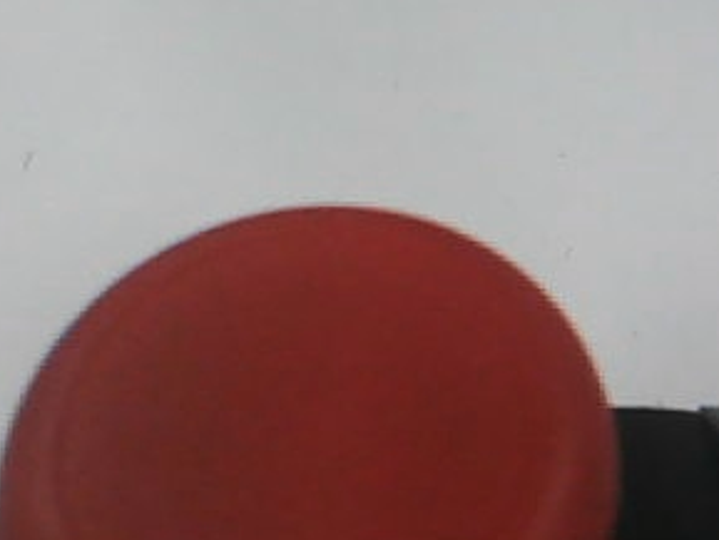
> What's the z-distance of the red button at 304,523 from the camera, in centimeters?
7.7cm
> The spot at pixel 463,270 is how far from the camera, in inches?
3.6in
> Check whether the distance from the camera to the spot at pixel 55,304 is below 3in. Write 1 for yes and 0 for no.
0
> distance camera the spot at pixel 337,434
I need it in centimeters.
8.1cm
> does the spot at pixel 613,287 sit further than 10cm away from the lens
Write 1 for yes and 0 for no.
1
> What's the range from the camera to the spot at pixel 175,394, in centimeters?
8.4cm
